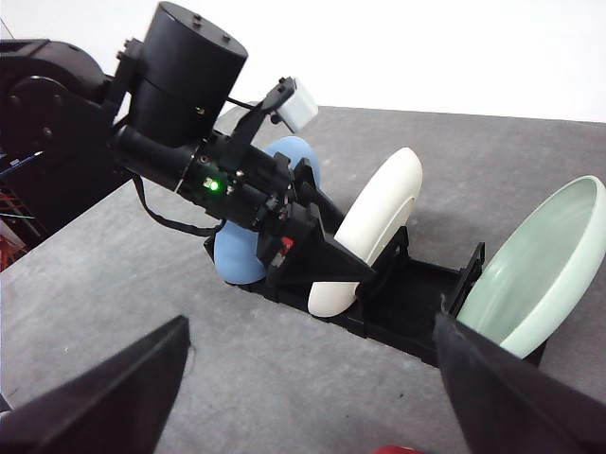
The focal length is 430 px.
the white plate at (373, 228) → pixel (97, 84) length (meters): 0.235
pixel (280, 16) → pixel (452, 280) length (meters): 0.666
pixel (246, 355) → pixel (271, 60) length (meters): 0.712
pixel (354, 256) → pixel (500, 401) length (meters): 0.275
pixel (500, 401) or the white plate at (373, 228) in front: pixel (500, 401)
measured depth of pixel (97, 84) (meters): 0.291
